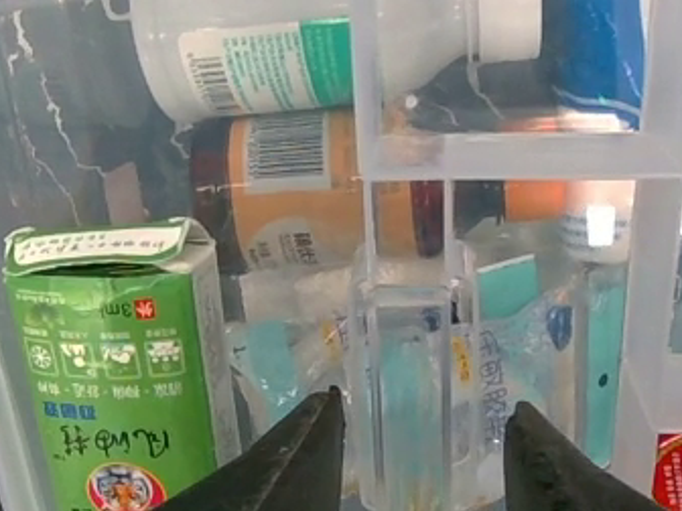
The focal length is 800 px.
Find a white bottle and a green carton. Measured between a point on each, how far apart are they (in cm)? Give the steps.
White bottle: at (264, 21), depth ≈ 19.2 cm
Green carton: at (120, 396), depth ≈ 14.1 cm
Difference in the image plane ≈ 8.7 cm
Depth difference = 19.2 - 14.1 = 5.1 cm
Total distance = √(difference in the image plane² + depth difference²) = √(8.7² + 5.1²) = 10.1 cm
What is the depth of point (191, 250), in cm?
14.2
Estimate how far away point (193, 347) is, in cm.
14.0
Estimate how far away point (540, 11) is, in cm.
19.6
